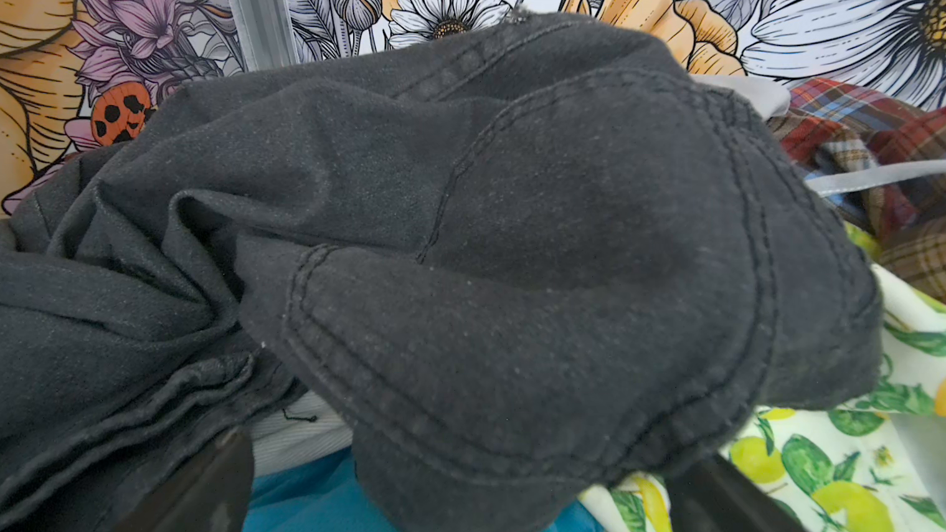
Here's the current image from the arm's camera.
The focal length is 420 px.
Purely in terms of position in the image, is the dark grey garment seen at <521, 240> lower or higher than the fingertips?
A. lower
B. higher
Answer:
B
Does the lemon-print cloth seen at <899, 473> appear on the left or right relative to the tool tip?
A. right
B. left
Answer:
A
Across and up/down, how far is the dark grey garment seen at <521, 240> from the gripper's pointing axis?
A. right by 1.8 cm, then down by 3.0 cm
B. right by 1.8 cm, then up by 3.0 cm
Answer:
B
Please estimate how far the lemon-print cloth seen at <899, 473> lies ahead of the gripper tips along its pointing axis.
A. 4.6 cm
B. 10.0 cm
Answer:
A
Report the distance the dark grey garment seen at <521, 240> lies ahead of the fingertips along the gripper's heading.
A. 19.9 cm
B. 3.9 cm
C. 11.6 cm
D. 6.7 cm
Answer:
B
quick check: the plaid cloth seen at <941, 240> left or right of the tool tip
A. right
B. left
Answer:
A
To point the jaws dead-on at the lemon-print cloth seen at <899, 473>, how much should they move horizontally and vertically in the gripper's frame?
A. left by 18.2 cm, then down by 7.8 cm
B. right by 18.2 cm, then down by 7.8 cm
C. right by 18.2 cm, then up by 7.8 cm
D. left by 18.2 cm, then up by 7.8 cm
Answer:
B
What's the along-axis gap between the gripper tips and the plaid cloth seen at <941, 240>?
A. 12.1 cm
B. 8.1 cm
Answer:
B
